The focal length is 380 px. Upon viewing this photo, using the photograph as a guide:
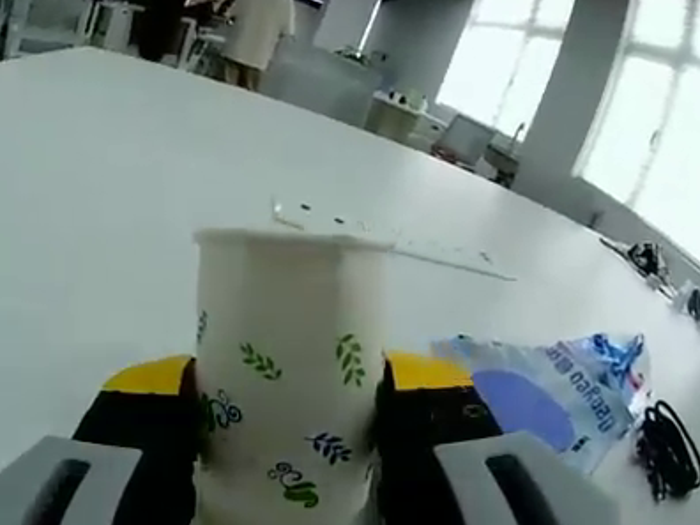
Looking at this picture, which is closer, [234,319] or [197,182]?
[234,319]

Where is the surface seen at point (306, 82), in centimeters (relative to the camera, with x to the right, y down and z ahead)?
(-16.2, -72.7, 138.1)

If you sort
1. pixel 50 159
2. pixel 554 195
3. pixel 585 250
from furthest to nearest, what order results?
1. pixel 554 195
2. pixel 585 250
3. pixel 50 159

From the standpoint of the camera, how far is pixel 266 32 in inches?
81.93

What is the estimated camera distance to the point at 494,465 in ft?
0.196

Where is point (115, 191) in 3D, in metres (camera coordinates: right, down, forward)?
(-0.161, -0.044, 0.218)

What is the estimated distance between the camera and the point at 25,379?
95mm

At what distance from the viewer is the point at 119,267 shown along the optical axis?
6.61 inches

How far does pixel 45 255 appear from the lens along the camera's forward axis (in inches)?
5.63

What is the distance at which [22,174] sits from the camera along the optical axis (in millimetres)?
176

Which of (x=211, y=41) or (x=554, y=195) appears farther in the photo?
(x=554, y=195)

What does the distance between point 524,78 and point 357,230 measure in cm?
355.2

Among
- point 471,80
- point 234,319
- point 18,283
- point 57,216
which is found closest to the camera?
point 234,319

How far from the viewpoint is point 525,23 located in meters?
2.941

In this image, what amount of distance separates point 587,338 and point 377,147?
21.29 inches

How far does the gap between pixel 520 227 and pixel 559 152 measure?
2.412 metres

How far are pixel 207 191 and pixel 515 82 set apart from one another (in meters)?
3.710

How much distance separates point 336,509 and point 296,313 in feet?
0.187

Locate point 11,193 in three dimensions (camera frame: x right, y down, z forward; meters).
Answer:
(-0.207, -0.032, 0.158)

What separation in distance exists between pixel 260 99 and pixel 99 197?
0.575 meters

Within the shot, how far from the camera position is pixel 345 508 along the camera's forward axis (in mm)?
85

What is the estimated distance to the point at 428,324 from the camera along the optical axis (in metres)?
0.256

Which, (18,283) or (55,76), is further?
(55,76)
